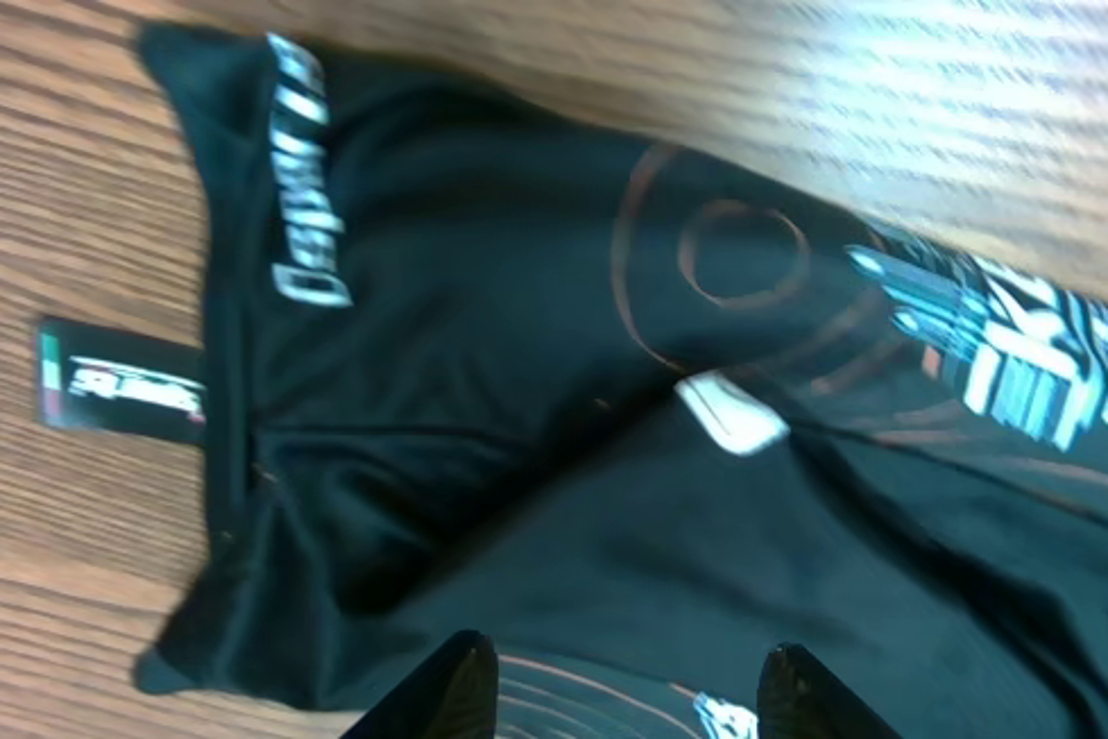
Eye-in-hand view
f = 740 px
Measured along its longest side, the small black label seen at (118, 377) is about forty-six millimetres.
